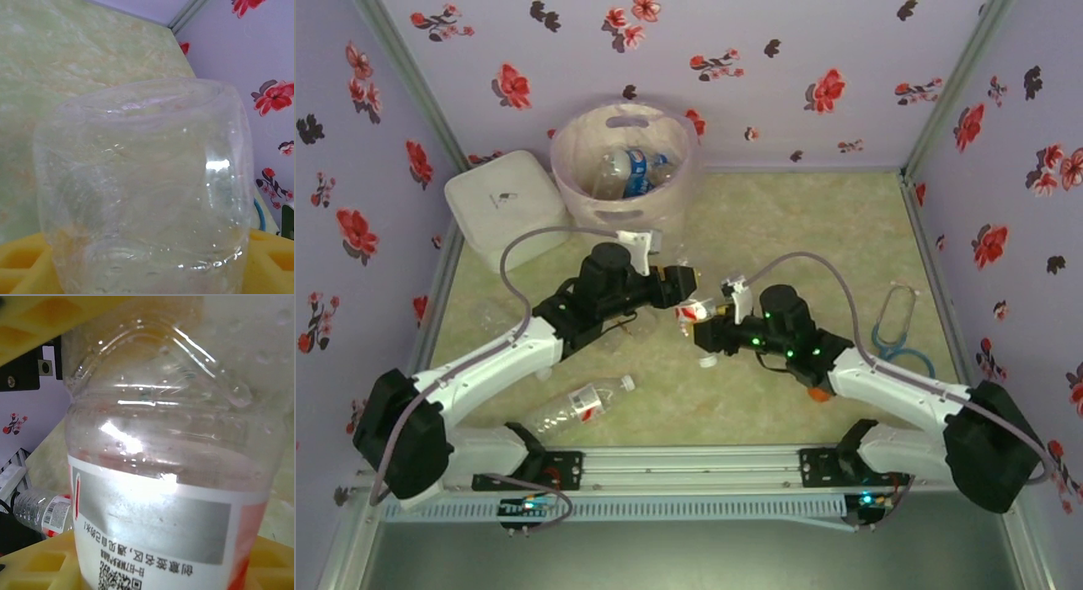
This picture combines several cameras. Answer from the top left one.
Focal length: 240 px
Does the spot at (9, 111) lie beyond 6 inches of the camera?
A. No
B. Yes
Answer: B.
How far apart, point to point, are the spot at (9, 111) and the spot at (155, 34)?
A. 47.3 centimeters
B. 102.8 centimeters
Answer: A.
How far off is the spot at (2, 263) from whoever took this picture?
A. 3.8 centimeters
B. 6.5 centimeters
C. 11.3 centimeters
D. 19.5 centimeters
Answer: B.
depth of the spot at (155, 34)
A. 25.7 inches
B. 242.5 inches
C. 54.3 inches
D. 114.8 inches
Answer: A.
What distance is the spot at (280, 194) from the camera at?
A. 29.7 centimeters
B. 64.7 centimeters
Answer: B.
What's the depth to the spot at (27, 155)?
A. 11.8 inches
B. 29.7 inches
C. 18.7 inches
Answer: A.
